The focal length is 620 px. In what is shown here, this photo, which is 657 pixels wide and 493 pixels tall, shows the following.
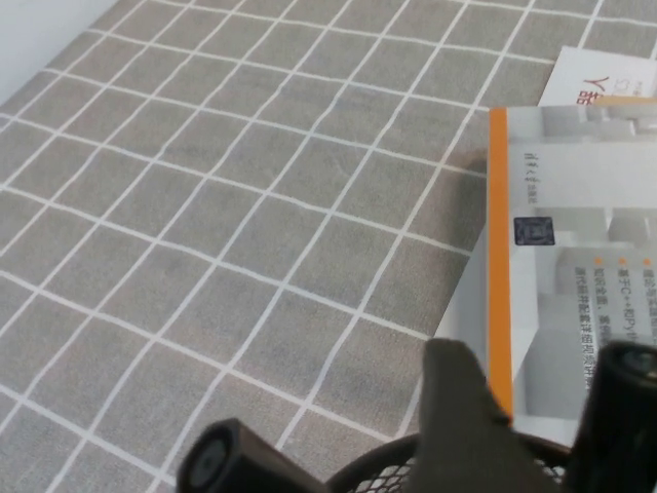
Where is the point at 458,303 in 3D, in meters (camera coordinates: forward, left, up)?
(0.263, -0.057, -0.021)

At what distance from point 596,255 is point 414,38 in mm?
205

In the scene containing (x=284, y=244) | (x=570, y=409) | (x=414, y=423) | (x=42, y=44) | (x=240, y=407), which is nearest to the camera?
(x=414, y=423)

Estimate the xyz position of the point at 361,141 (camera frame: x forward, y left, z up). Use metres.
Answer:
(0.337, -0.021, 0.062)

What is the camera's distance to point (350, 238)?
0.976ft

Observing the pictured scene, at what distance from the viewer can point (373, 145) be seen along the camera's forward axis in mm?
334

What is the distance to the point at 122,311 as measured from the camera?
29.5cm

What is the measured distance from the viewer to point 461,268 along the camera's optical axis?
10.84 inches

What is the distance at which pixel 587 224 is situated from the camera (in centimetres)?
24.5

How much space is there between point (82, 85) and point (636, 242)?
0.351 metres

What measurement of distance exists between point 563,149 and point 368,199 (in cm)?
9.2

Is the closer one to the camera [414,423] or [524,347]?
[414,423]

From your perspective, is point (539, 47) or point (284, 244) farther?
point (539, 47)

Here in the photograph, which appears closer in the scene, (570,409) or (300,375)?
(570,409)

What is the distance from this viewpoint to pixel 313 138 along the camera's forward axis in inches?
13.64

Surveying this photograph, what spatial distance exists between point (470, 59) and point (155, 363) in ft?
0.798

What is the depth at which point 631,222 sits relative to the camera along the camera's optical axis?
9.55 inches

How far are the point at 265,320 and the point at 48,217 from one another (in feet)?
0.498

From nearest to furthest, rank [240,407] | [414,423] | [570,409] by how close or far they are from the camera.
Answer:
[414,423], [570,409], [240,407]

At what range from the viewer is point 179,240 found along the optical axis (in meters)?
0.317

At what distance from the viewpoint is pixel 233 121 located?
36.8 centimetres

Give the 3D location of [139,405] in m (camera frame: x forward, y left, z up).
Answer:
(0.263, 0.077, -0.063)

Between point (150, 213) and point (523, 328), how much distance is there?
0.666 feet
